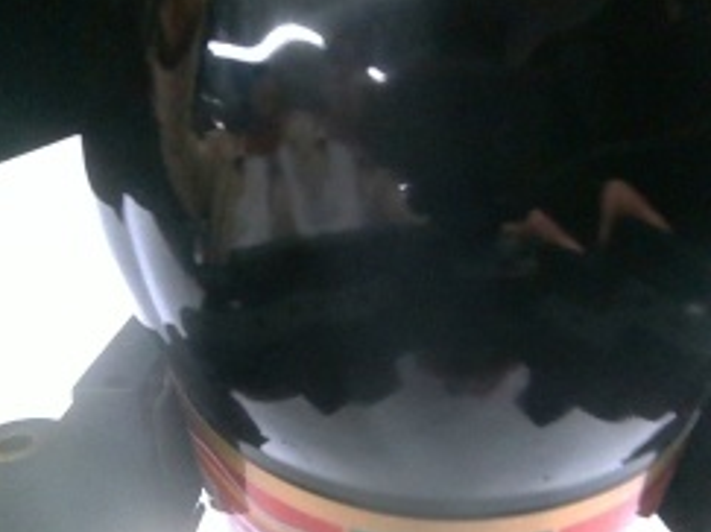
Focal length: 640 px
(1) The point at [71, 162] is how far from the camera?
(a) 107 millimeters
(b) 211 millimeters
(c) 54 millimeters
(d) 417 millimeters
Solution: (d) 417 millimeters
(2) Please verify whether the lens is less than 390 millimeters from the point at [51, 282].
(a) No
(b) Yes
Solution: (b) Yes
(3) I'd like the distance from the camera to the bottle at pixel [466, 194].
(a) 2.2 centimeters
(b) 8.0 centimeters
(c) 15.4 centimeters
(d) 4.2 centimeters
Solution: (d) 4.2 centimeters
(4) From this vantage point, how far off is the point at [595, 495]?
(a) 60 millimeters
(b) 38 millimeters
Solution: (a) 60 millimeters
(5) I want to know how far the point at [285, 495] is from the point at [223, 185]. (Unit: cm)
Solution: 3.2 centimeters.
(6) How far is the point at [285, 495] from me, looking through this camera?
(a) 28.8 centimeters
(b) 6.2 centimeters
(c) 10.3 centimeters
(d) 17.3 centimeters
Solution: (b) 6.2 centimeters
